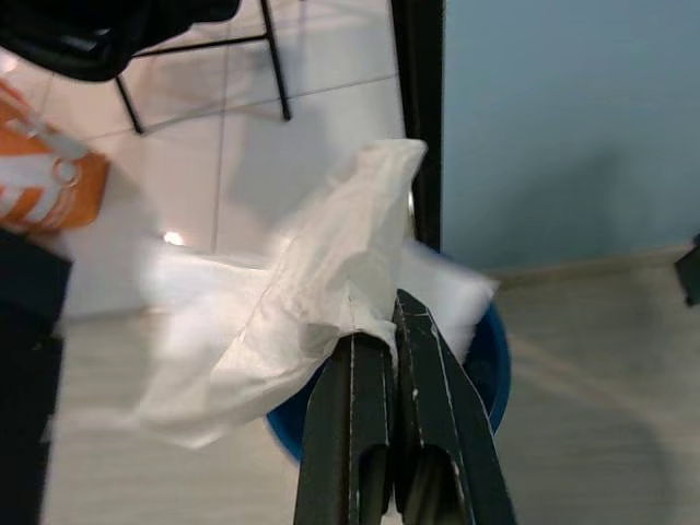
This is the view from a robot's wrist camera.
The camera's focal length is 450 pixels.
Does the point at (325, 112) lie farther from the camera than the point at (462, 24)? Write 1 for yes and 0 for no.
1
Does the point at (433, 74) lie farther from the camera than the point at (27, 166)? Write 1 for yes and 0 for no.
0
Does the point at (550, 78) lie farther from the camera than the point at (119, 468)? Write 1 for yes and 0 for no.
0
